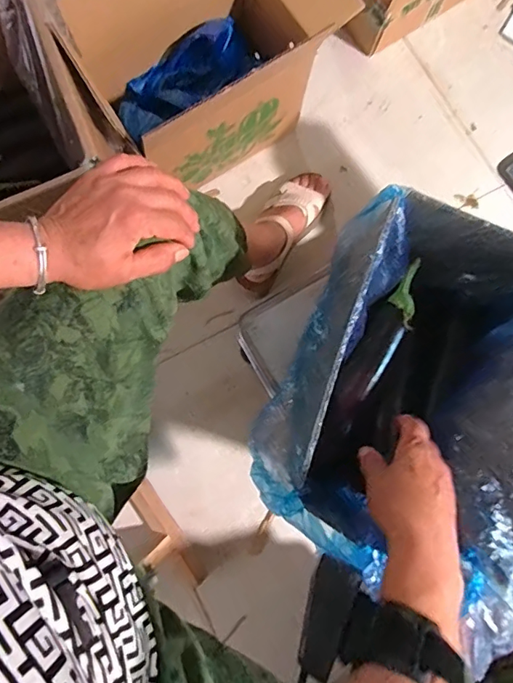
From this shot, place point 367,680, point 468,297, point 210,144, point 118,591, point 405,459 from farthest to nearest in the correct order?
point 210,144 > point 468,297 > point 405,459 > point 118,591 > point 367,680

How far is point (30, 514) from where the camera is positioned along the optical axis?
0.354 metres

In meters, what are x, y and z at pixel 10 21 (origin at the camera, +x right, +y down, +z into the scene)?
(-0.379, -0.493, 0.686)

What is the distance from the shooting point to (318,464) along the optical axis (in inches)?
21.94

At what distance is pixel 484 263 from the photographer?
551 millimetres

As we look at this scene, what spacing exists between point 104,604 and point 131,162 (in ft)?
1.107

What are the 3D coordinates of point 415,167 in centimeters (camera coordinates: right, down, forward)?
(31.2, -34.6, 94.8)

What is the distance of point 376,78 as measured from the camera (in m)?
0.962

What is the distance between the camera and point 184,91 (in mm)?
829

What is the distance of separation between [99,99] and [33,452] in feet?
2.175

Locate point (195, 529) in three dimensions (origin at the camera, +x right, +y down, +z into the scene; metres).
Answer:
(-0.100, 0.299, 0.820)

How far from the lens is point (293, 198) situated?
85.4 cm

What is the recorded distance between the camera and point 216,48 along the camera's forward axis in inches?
30.77

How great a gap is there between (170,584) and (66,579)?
0.508 meters

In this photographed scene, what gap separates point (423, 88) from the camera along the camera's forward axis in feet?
3.122

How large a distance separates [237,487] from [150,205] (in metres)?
0.589

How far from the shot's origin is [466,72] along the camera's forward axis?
0.971 meters

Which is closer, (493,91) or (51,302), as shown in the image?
(51,302)

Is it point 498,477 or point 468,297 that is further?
point 468,297

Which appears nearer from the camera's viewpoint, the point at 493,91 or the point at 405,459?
the point at 405,459

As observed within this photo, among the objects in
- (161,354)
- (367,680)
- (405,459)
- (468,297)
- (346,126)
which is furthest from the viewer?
(346,126)

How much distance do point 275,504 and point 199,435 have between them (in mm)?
412

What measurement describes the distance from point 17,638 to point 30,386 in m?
0.219
